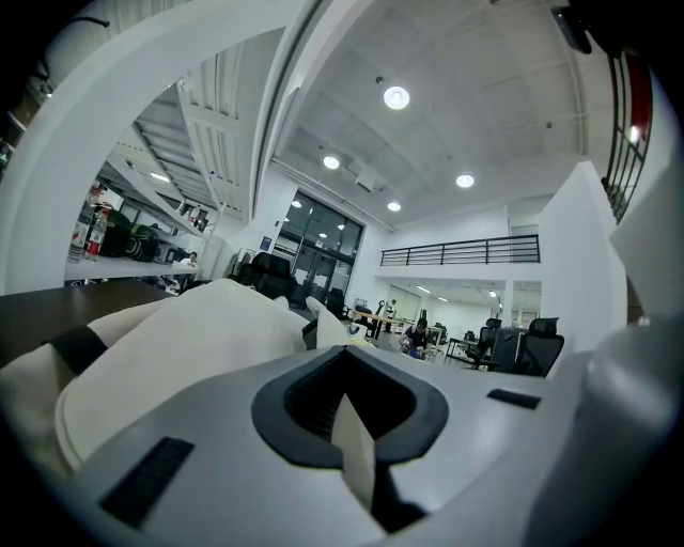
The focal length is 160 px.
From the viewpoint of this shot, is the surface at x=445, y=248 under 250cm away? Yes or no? No
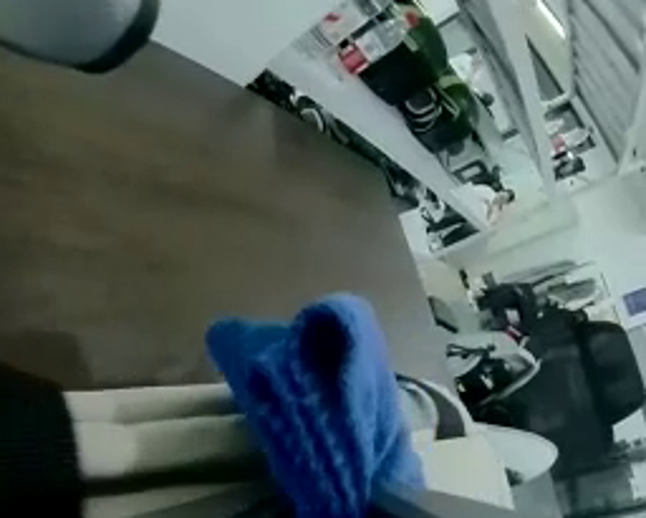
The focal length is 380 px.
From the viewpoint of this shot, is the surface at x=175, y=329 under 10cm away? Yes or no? No
